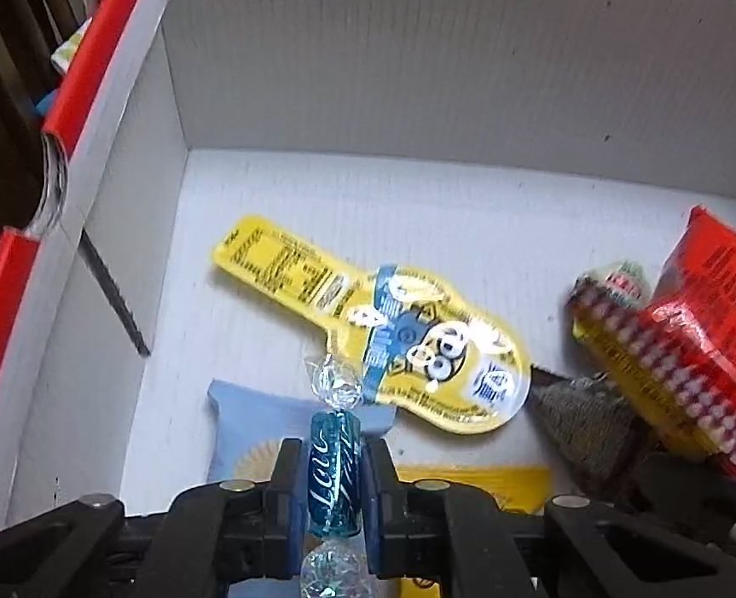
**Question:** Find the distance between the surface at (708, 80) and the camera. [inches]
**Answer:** 8.5 inches

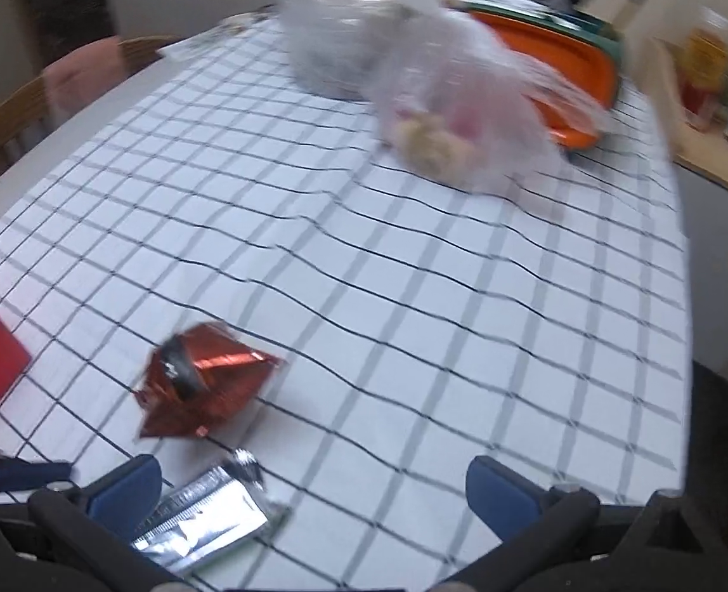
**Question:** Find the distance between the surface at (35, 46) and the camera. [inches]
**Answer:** 61.1 inches

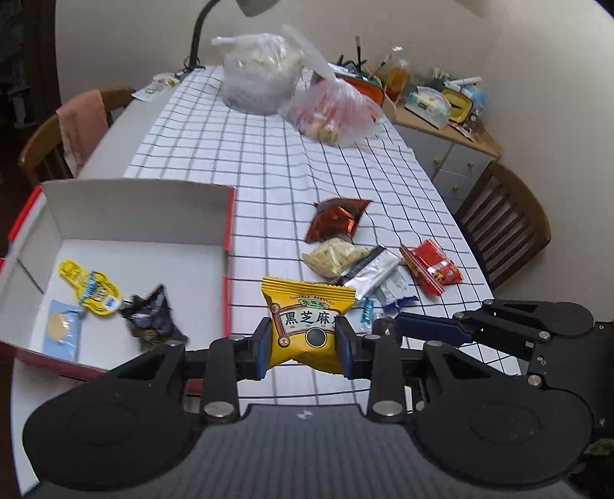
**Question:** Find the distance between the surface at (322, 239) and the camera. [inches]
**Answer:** 17.4 inches

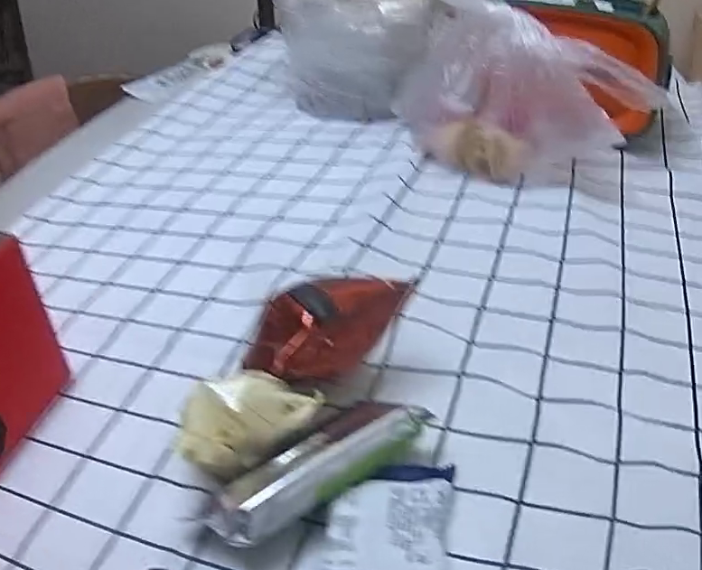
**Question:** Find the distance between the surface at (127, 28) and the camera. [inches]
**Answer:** 46.3 inches

